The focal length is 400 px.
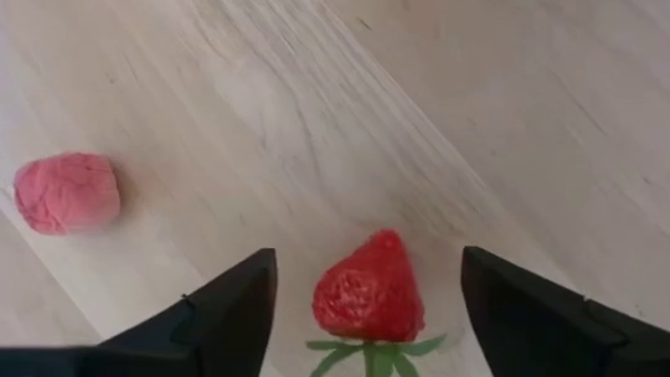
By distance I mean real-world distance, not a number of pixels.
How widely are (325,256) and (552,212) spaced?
0.074 m

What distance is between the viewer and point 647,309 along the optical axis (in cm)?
12.3

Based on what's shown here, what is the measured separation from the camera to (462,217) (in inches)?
5.11

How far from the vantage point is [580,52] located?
12.4 cm

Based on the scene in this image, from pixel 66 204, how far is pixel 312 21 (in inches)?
3.85

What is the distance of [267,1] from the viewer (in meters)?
0.137

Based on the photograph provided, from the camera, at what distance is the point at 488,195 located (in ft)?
0.422

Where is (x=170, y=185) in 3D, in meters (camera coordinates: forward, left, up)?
(0.143, 0.059, 0.001)

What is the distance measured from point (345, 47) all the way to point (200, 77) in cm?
5.2

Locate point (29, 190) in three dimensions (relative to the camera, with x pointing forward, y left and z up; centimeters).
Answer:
(11.9, 9.3, -0.1)

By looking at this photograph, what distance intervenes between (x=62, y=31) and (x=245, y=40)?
7.1cm

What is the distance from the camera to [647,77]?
12.2 centimetres

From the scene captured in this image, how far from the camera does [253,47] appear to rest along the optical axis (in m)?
0.138

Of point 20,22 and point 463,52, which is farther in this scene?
point 20,22

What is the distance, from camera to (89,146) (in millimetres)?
147

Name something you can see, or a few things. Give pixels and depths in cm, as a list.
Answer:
- red strawberry (367, 295): 10.4 cm

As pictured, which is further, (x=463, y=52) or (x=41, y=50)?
(x=41, y=50)
